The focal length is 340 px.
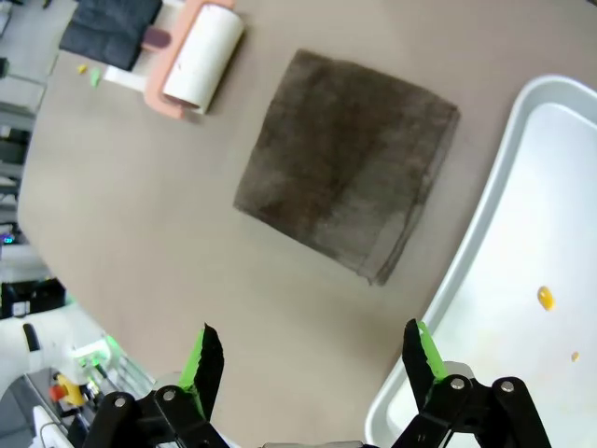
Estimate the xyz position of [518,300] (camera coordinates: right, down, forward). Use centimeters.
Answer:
(17.7, 5.6, 23.1)

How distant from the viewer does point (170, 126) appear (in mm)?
367

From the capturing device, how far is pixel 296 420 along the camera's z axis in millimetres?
310

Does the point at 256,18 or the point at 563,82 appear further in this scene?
the point at 256,18

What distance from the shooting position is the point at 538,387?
22.0cm

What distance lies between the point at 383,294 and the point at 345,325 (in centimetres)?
4.4

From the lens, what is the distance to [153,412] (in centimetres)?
8.9

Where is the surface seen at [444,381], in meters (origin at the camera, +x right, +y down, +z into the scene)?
(0.045, 0.047, 0.092)

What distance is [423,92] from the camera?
248mm

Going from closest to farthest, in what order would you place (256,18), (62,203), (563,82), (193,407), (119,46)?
1. (193,407)
2. (563,82)
3. (119,46)
4. (256,18)
5. (62,203)

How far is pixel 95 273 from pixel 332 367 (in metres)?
0.353

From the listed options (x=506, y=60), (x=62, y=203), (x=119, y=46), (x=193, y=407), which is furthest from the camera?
(x=62, y=203)

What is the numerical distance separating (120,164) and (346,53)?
0.311 meters

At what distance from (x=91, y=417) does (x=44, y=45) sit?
2701 mm

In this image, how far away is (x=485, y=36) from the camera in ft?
0.775

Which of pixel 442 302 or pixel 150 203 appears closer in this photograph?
pixel 442 302

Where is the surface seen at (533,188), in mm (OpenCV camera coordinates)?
(187, -34, 226)

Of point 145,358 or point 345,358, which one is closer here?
point 345,358

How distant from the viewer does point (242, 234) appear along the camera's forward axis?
33.0 centimetres

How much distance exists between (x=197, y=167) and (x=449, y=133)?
9.89 inches

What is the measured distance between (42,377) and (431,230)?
96.0 cm

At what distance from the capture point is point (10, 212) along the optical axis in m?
1.479

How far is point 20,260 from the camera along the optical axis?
1549 mm
